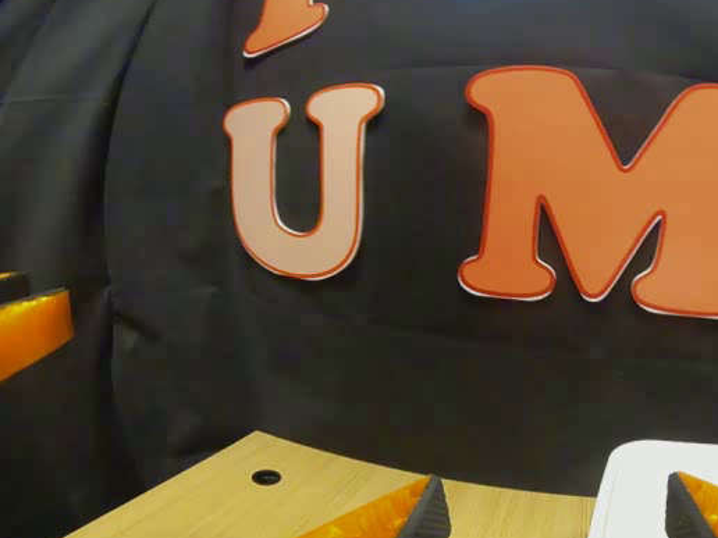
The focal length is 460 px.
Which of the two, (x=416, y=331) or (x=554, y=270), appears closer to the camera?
(x=554, y=270)

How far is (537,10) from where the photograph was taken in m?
0.400

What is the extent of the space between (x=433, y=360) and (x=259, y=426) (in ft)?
1.578

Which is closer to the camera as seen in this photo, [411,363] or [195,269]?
[411,363]

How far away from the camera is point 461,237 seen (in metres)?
0.508

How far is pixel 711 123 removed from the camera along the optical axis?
0.327m

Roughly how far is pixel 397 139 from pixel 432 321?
0.861 feet

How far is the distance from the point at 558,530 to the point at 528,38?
72.9 cm

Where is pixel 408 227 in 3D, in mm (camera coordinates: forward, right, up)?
(542, 59, 57)

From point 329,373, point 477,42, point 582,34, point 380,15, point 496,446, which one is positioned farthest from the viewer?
point 329,373

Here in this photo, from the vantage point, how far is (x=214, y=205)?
75.5 cm

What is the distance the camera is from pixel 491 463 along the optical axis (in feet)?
1.977

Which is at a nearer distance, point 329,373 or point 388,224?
point 388,224

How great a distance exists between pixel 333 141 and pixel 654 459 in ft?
1.773

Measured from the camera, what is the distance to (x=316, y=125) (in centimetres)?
57.6

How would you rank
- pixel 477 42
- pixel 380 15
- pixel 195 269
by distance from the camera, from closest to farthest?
pixel 477 42
pixel 380 15
pixel 195 269

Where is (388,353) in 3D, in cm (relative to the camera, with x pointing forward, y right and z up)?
(62.7, 3.9, -13.5)

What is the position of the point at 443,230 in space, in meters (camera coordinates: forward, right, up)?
(0.519, 0.098, 0.052)

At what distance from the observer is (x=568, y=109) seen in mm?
403

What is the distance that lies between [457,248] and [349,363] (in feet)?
0.919

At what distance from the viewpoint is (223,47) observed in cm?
68.1

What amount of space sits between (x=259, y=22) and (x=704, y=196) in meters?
0.712

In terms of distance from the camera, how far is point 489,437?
0.587m
